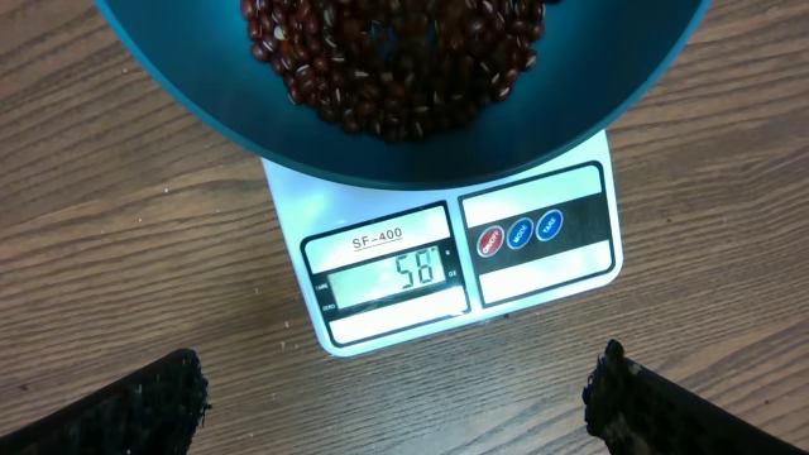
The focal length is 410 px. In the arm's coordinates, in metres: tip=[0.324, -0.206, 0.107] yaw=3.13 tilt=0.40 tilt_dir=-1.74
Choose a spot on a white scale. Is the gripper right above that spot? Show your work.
White scale: at (420, 263)
Where the gripper would land: (390, 288)
Error right in the picture: about 0.013 m
Error up in the picture: about 0.011 m
Picture right, in the arm's axes = (cos(yaw), sin(yaw)) = (cos(3.13), sin(3.13)) = (-1.000, 0.012)
Picture up, in the arm's axes = (-sin(yaw), cos(yaw)) = (-0.012, -1.000)
Move = error right * picture right + error up * picture up = 0.013 * (-1.000, 0.012) + 0.011 * (-0.012, -1.000) = (-0.013, -0.011) m
Target = tip + move = (0.324, -0.206) + (-0.013, -0.011) = (0.311, -0.217) m
Length of the move = sqrt((-0.013)^2 + (-0.011)^2) = 0.017 m
Lined up (within 0.02 m)? 0.017 < 0.02, so yes
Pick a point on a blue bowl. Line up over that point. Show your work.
Blue bowl: at (608, 48)
Where the gripper would land: (390, 288)
Error right in the picture: about 0.066 m
Error up in the picture: about 0.088 m
Picture right, in the arm's axes = (cos(yaw), sin(yaw)) = (cos(3.13), sin(3.13)) = (-1.000, 0.012)
Picture up, in the arm's axes = (-sin(yaw), cos(yaw)) = (-0.012, -1.000)
Move = error right * picture right + error up * picture up = 0.066 * (-1.000, 0.012) + 0.088 * (-0.012, -1.000) = (-0.067, -0.087) m
Target = tip + move = (0.324, -0.206) + (-0.067, -0.087) = (0.257, -0.293) m
Length of the move = sqrt((-0.067)^2 + (-0.087)^2) = 0.110 m
Already lined up (within 0.02 m)? 0.110 >= 0.02, so no
